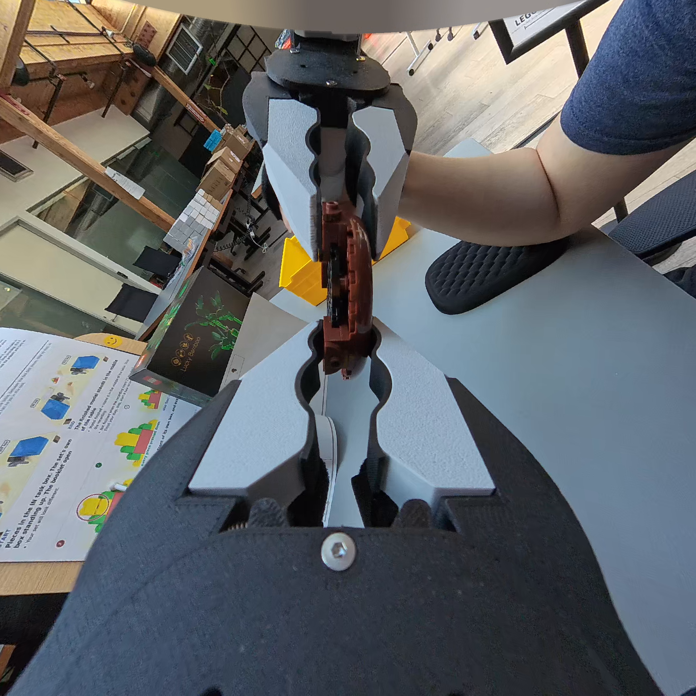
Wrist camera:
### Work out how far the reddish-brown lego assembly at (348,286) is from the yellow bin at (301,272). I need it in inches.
That's roughly 20.9in.

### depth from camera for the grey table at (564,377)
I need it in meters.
Roughly 0.299m.

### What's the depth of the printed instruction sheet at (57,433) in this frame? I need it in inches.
15.0in.

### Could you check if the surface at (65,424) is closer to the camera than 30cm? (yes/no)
no

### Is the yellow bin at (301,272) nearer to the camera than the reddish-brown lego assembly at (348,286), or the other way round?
The reddish-brown lego assembly.

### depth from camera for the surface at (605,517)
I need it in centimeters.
23.3cm or so.

